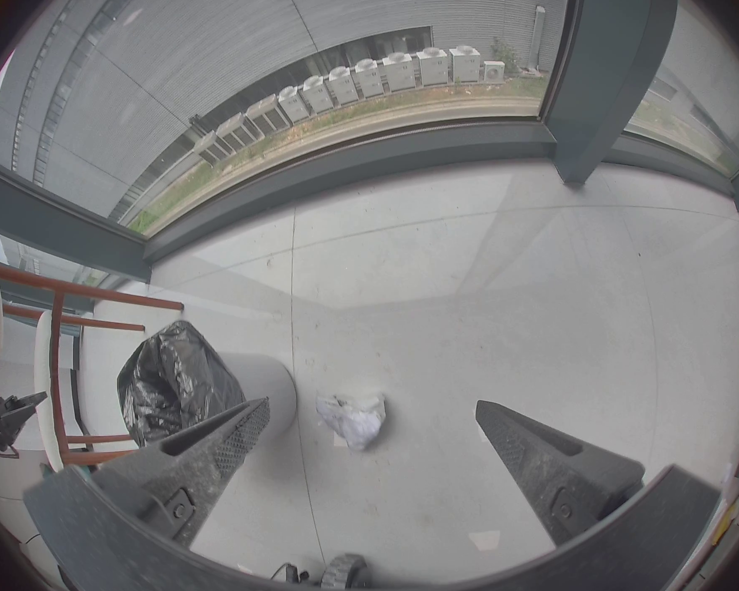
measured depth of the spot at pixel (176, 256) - 64 cm
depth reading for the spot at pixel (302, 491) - 37 cm
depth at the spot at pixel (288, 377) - 41 cm
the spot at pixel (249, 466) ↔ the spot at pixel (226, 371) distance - 38 cm
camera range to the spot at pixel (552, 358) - 31 cm
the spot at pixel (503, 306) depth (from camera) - 35 cm
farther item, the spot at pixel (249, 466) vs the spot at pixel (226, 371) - The spot at pixel (249, 466)
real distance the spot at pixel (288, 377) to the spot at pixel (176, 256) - 68 cm
